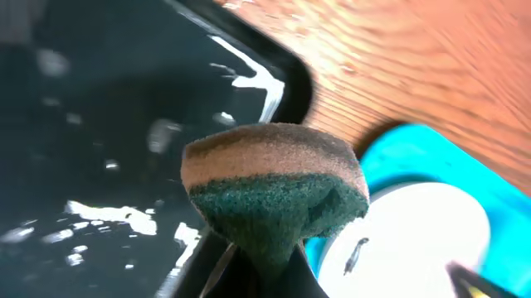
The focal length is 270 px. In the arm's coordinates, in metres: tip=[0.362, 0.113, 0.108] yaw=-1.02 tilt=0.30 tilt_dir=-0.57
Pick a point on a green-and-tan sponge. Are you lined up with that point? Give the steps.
Green-and-tan sponge: pixel (274, 190)
Going straight down, the gripper lands at: (224, 148)
Error right in the image: about -0.002 m
Error up in the image: about 0.029 m (measured parallel to the ground, though from here the point appears below the landing spot)
Image right, in the arm's axes = (cos(yaw), sin(yaw)) = (cos(-1.02), sin(-1.02)) = (0.523, -0.852)
Image up, in the arm's axes = (-sin(yaw), cos(yaw)) = (0.852, 0.523)
Move = error right * image right + error up * image up = -0.002 * (0.523, -0.852) + 0.029 * (0.852, 0.523) = (0.024, 0.017) m
Target = tip + move = (0.362, 0.113) + (0.024, 0.017) = (0.386, 0.130) m
Distance to move = sqrt(0.024^2 + 0.017^2) = 0.029 m
Lined up (within 0.02 m)? 0.029 >= 0.02, so no
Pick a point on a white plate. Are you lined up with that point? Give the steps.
White plate: pixel (415, 232)
Going straight down, the gripper lands at: (224, 148)
Error right in the image: about 0.188 m
Error up in the image: about -0.101 m
Image right, in the arm's axes = (cos(yaw), sin(yaw)) = (cos(-1.02), sin(-1.02)) = (0.523, -0.852)
Image up, in the arm's axes = (-sin(yaw), cos(yaw)) = (0.852, 0.523)
Move = error right * image right + error up * image up = 0.188 * (0.523, -0.852) + (-0.101) * (0.852, 0.523) = (0.012, -0.213) m
Target = tip + move = (0.362, 0.113) + (0.012, -0.213) = (0.374, -0.100) m
Distance to move = sqrt(0.012^2 + (-0.213)^2) = 0.213 m
Lined up (within 0.02 m)? 0.213 >= 0.02, so no
